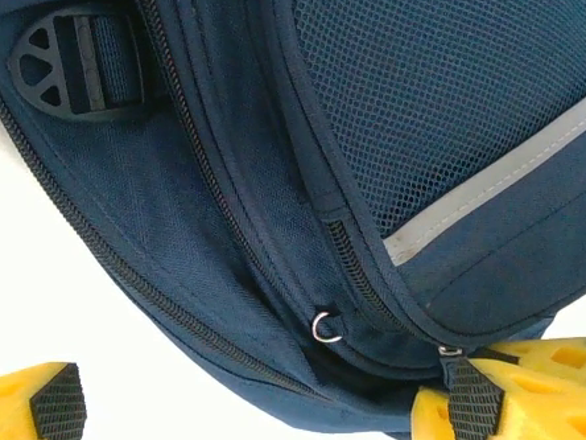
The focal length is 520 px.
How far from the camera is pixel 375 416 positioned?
19.5 cm

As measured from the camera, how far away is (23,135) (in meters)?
0.131

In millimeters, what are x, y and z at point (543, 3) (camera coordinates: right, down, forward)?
(88, -76, 183)

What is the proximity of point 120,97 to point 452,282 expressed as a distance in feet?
0.368

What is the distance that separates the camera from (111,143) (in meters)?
0.138

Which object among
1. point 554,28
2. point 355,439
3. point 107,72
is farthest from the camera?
point 355,439

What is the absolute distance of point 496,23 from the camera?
0.169m

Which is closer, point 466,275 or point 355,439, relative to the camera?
point 466,275

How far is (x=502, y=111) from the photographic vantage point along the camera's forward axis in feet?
0.557

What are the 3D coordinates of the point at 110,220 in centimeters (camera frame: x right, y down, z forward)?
(-5.1, 0.0, 14.1)

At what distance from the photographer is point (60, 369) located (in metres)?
0.085

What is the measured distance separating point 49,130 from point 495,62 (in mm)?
137

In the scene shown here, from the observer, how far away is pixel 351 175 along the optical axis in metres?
0.140

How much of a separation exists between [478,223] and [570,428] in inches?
3.98

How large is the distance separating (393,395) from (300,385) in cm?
3.6

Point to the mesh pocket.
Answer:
(470, 49)

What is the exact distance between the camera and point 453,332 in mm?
169

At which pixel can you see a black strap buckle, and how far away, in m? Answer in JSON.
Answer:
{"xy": [66, 69], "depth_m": 0.126}
